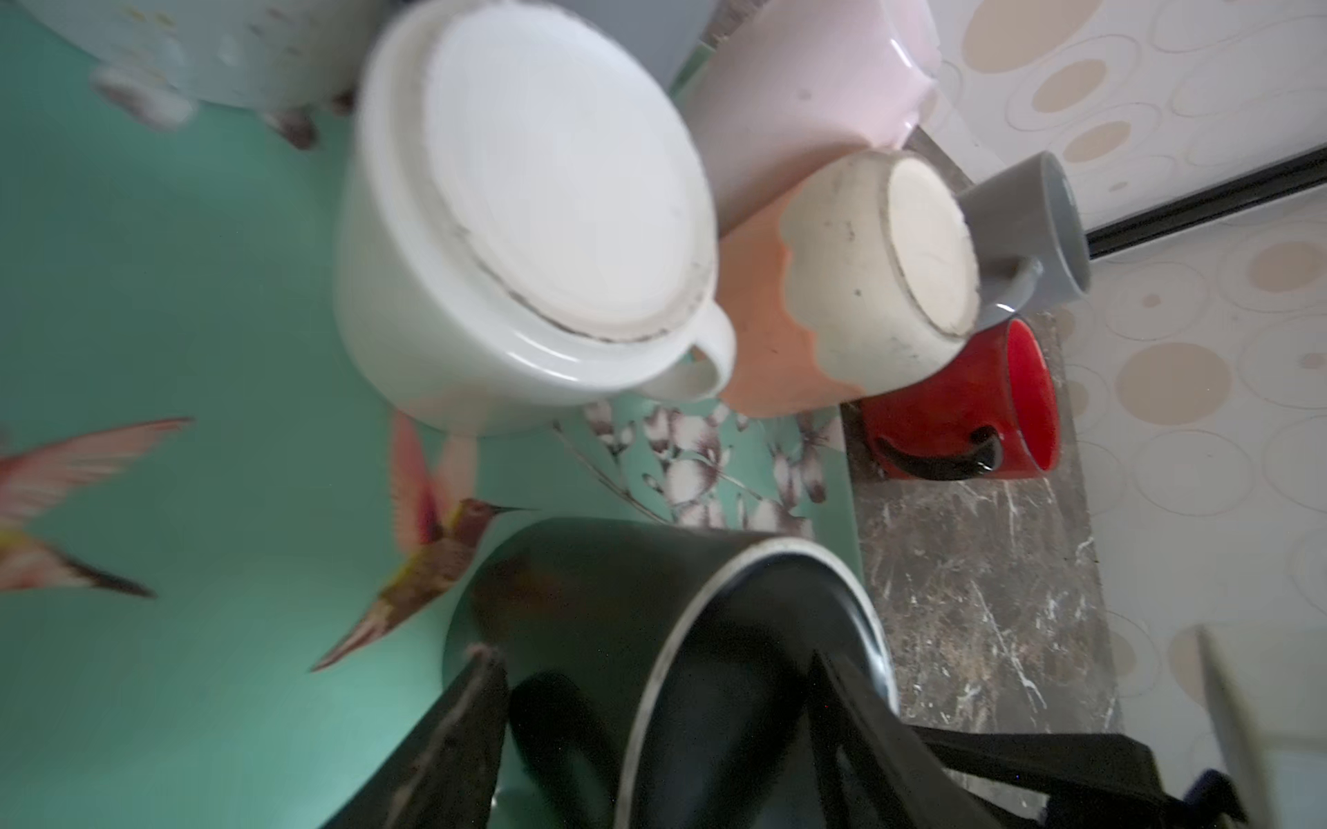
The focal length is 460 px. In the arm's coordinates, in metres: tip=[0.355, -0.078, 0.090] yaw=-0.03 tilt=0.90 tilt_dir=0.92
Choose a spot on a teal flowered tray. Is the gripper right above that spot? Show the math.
Teal flowered tray: at (173, 720)
Where the gripper would land: (654, 683)
Offset right in the image ≈ -0.080 m
Offset up in the image ≈ -0.010 m
Image right, in the arm's axes = (cos(yaw), sin(yaw)) = (cos(-0.03), sin(-0.03)) = (1.000, -0.030)
Image up, in the arm's axes = (-sin(yaw), cos(yaw)) = (0.030, 1.000)
Move = offset right * image right + offset up * image up = -0.080 * (1.000, -0.030) + (-0.010) * (0.030, 1.000) = (-0.080, -0.008) m
New position = tip + move = (0.355, -0.078) + (-0.080, -0.008) = (0.275, -0.086) m
Distance to move = sqrt((-0.080)^2 + (-0.008)^2) = 0.080 m
Lined up (within 0.02 m)? 0.080 >= 0.02, so no
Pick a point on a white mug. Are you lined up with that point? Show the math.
White mug: at (527, 249)
Where the gripper would land: (654, 683)
Offset right in the image ≈ -0.034 m
Offset up in the image ≈ 0.077 m
Image right, in the arm's axes = (cos(yaw), sin(yaw)) = (cos(-0.03), sin(-0.03)) = (1.000, -0.030)
Image up, in the arm's axes = (-sin(yaw), cos(yaw)) = (0.030, 1.000)
Move = offset right * image right + offset up * image up = -0.034 * (1.000, -0.030) + 0.077 * (0.030, 1.000) = (-0.032, 0.078) m
New position = tip + move = (0.355, -0.078) + (-0.032, 0.078) = (0.323, 0.000) m
Distance to move = sqrt((-0.032)^2 + 0.078^2) = 0.084 m
Lined up (within 0.02 m)? 0.084 >= 0.02, so no
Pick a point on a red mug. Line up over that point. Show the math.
Red mug: at (974, 421)
Where the gripper would land: (654, 683)
Offset right in the image ≈ 0.226 m
Offset up in the image ≈ 0.082 m
Image right, in the arm's axes = (cos(yaw), sin(yaw)) = (cos(-0.03), sin(-0.03)) = (1.000, -0.030)
Image up, in the arm's axes = (-sin(yaw), cos(yaw)) = (0.030, 1.000)
Move = offset right * image right + offset up * image up = 0.226 * (1.000, -0.030) + 0.082 * (0.030, 1.000) = (0.228, 0.075) m
New position = tip + move = (0.355, -0.078) + (0.228, 0.075) = (0.583, -0.003) m
Distance to move = sqrt(0.228^2 + 0.075^2) = 0.240 m
Lined up already (within 0.02 m)? 0.240 >= 0.02, so no
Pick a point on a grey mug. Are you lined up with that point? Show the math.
Grey mug: at (1020, 211)
Where the gripper would land: (654, 683)
Offset right in the image ≈ 0.223 m
Offset up in the image ≈ 0.182 m
Image right, in the arm's axes = (cos(yaw), sin(yaw)) = (cos(-0.03), sin(-0.03)) = (1.000, -0.030)
Image up, in the arm's axes = (-sin(yaw), cos(yaw)) = (0.030, 1.000)
Move = offset right * image right + offset up * image up = 0.223 * (1.000, -0.030) + 0.182 * (0.030, 1.000) = (0.228, 0.175) m
New position = tip + move = (0.355, -0.078) + (0.228, 0.175) = (0.583, 0.097) m
Distance to move = sqrt(0.228^2 + 0.175^2) = 0.287 m
Lined up (within 0.02 m)? 0.287 >= 0.02, so no
